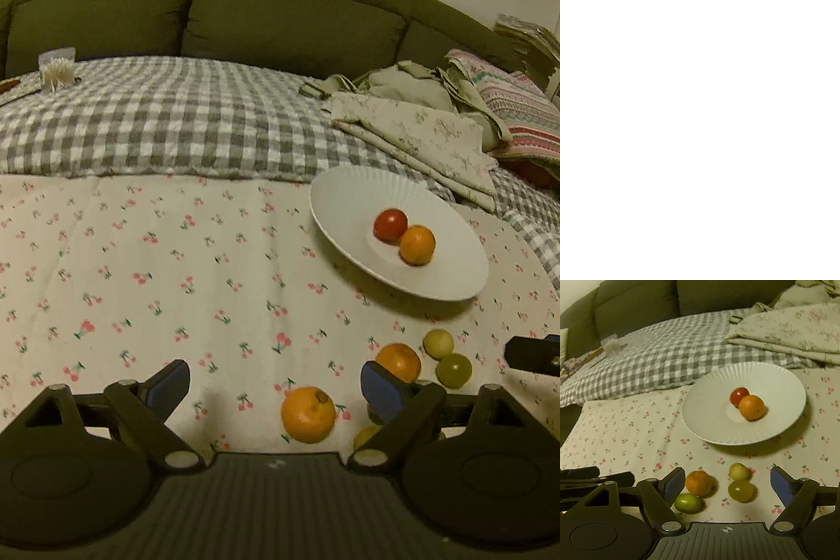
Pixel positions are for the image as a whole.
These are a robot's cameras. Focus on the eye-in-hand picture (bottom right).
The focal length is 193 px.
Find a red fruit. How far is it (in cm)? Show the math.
Position in the image: (738, 396)
Edge pixels: (732, 404), (745, 388)
Apparent span = sqrt((745 - 732)^2 + (404 - 388)^2) = 21 px
Physical span: about 3.7 cm
Depth = focal length * physical span / apparent span = 193 * 3.7 / 21 = 34.0 cm
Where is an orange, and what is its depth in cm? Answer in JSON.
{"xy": [751, 407], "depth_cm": 30.4}
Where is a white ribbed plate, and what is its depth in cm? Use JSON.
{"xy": [707, 401], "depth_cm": 36.0}
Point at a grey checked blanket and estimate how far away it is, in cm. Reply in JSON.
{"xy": [651, 362], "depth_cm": 46.2}
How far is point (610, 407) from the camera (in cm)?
47.4
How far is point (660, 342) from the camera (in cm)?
54.2
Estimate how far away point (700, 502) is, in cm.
23.7
